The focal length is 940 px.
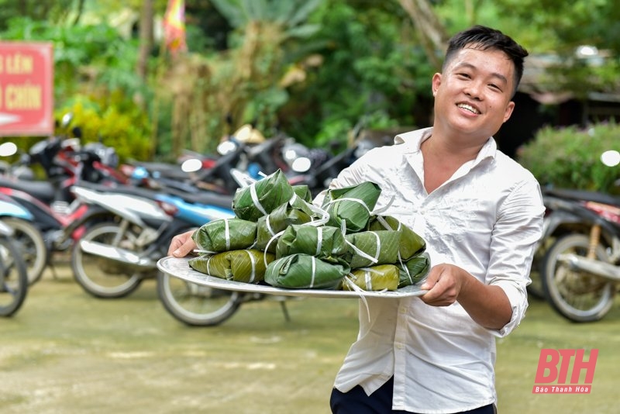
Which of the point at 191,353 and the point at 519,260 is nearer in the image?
the point at 519,260

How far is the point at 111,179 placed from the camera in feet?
28.3

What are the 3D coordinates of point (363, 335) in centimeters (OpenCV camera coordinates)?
(13, 31, 230)

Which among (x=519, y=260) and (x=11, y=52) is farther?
(x=11, y=52)

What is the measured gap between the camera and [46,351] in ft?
19.6

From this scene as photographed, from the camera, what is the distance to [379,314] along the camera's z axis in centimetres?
223

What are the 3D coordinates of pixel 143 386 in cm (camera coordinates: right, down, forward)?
(-91, 98, 518)

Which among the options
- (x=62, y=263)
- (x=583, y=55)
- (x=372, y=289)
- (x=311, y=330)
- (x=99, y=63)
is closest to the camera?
(x=372, y=289)

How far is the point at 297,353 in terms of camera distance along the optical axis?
19.7 ft

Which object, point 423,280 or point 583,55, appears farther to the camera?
point 583,55

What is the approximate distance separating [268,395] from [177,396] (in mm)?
480

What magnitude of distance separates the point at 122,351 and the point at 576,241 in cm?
342

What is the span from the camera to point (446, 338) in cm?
218

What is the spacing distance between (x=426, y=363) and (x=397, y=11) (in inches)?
589

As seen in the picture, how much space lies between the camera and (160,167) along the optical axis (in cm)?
894

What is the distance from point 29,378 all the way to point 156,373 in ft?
2.31

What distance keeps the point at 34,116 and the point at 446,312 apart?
30.6 ft

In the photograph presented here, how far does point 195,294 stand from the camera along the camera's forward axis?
687cm

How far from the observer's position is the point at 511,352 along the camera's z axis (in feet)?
19.9

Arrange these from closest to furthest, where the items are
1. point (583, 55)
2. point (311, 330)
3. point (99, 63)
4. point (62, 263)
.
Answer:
point (311, 330) < point (62, 263) < point (583, 55) < point (99, 63)

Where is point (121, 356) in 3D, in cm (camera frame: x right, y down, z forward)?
(-117, 93, 587)

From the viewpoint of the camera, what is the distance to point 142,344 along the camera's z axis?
6.21m

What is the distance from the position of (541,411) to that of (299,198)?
3130mm
